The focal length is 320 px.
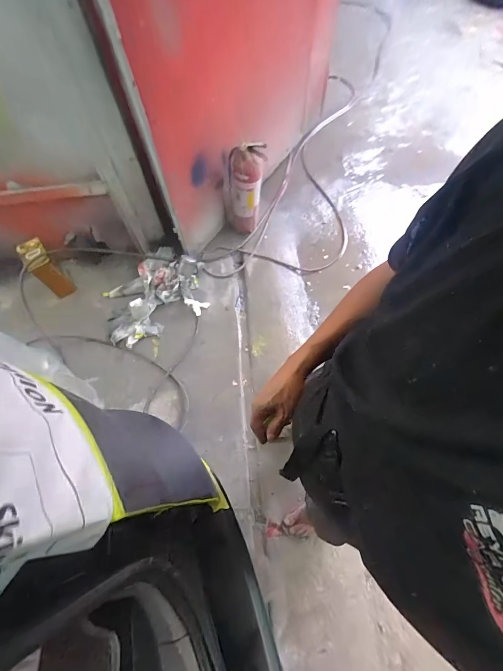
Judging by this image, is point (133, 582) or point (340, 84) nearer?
point (133, 582)

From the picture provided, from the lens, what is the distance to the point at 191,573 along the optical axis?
0.52 m

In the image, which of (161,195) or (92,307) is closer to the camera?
(161,195)

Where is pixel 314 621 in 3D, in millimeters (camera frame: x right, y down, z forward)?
(209, 955, 1067)

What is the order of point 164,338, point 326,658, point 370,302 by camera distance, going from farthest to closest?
1. point 164,338
2. point 326,658
3. point 370,302

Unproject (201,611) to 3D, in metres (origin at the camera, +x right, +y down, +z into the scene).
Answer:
(-0.079, 0.433, 0.502)

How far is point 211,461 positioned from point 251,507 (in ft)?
0.75

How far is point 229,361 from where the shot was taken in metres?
1.47

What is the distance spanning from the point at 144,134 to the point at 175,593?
122.7 cm

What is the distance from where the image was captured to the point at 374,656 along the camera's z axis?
106.4 cm

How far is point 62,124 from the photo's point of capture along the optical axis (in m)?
1.01

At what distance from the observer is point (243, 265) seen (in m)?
1.61

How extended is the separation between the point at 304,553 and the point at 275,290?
110.8 cm

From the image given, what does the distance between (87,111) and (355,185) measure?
4.384 feet

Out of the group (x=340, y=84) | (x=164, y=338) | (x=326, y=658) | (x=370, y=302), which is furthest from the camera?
(x=340, y=84)

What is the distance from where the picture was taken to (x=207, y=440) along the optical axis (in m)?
1.31

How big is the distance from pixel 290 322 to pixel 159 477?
1156 mm

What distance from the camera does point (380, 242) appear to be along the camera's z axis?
5.579ft

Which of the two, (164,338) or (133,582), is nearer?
(133,582)

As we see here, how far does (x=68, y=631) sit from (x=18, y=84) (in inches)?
50.95

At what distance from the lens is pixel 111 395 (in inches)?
50.59

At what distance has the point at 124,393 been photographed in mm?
1308

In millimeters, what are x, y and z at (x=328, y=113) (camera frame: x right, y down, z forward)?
(429, -1239, 1783)
